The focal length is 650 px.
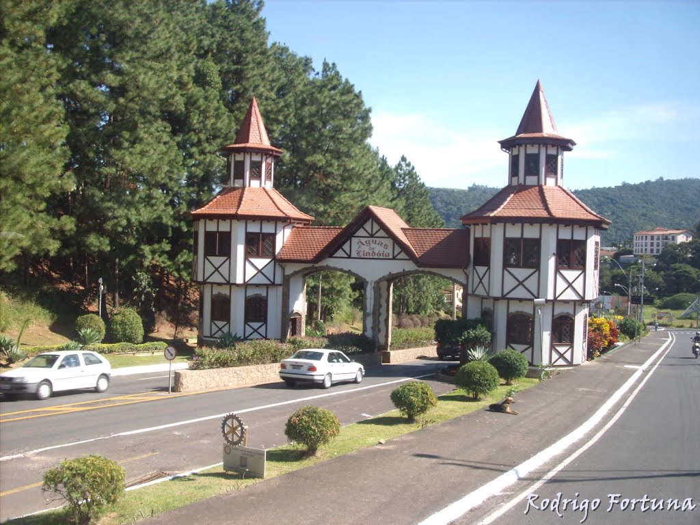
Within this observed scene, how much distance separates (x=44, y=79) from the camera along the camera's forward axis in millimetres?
27109

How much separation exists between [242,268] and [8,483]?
21.9m

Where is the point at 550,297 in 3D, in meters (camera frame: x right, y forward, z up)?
(8.59, 27.78, -1.48)

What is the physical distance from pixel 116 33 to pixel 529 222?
22.6m

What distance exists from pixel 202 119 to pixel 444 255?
671 inches

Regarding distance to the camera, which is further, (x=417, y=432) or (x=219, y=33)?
(x=219, y=33)

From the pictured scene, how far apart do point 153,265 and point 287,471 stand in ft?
102

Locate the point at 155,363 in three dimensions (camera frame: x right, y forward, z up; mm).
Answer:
(-8841, 29500, -4583)

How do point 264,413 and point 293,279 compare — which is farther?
point 293,279

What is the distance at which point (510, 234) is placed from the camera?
93.5 ft

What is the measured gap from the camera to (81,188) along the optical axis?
33500 mm

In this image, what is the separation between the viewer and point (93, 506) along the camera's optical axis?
877 centimetres

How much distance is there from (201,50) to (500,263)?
25574 millimetres

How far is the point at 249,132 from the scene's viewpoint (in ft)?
117

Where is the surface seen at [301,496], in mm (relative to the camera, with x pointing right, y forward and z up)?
(-756, 10039, -3622)

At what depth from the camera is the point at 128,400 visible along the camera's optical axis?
19844 mm

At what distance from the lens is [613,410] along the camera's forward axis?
18859 mm

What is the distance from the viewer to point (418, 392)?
52.9ft

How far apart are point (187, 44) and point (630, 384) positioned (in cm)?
3081

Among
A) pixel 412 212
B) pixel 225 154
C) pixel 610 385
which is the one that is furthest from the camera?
pixel 412 212

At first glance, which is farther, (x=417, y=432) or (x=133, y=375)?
(x=133, y=375)

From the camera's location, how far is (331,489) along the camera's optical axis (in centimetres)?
1044

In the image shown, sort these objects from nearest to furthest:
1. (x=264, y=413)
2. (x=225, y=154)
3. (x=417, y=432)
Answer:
(x=417, y=432)
(x=264, y=413)
(x=225, y=154)
